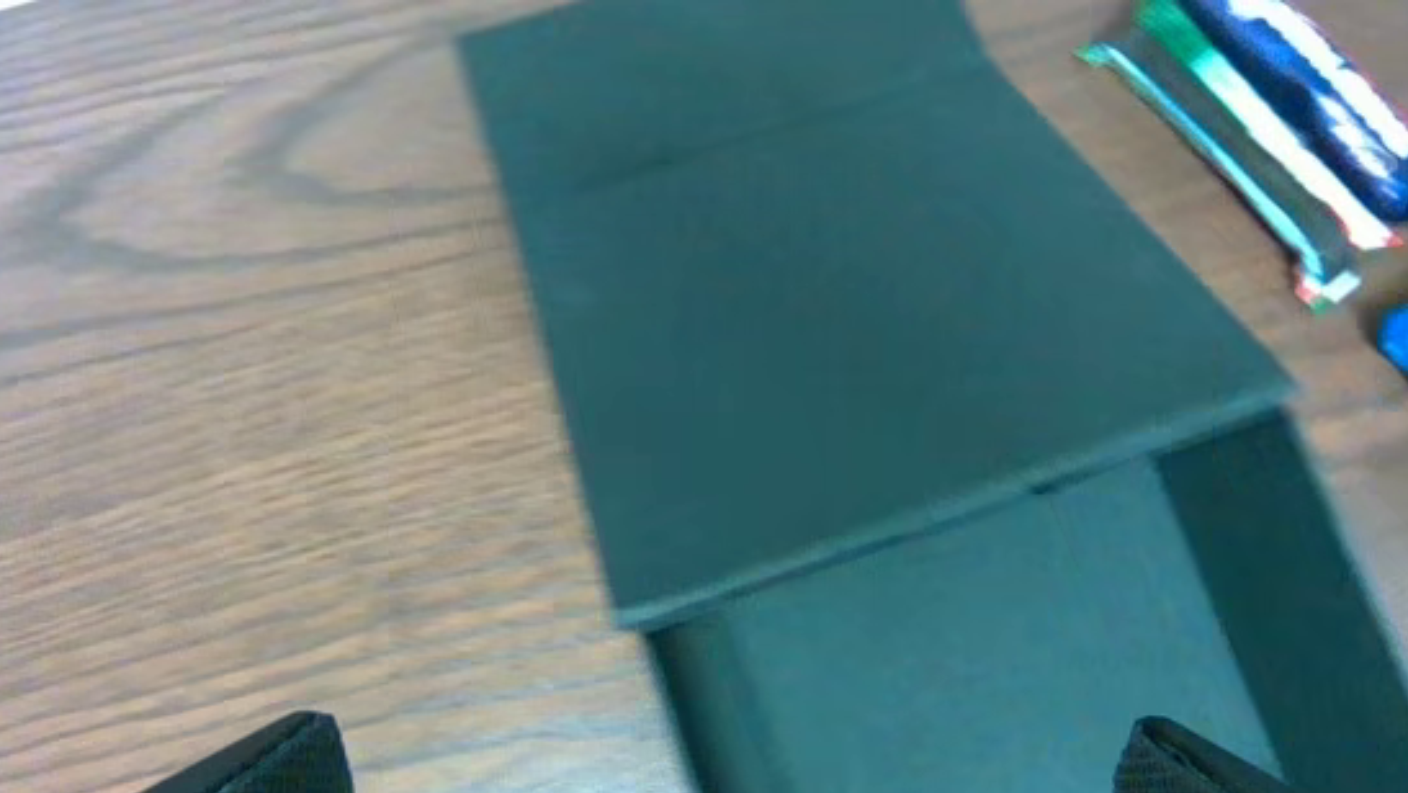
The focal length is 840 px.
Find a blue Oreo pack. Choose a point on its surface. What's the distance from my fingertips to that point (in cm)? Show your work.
Where the fingertips would meet: pixel (715, 760), depth ≈ 9.5 cm
Blue Oreo pack: pixel (1391, 166), depth ≈ 30.9 cm
Ahead = object depth - fingertip depth = 30.9 - 9.5 = 21.4 cm
Right of the fingertips ≈ 25.1 cm
Down from the fingertips ≈ -14.5 cm
Distance = √(ahead² + right² + down²) = √(21.4² + 25.1² + (-14.5)²) = 36.0 cm
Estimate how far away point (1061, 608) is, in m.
0.299
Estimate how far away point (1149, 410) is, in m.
0.227
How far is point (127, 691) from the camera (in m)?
0.291
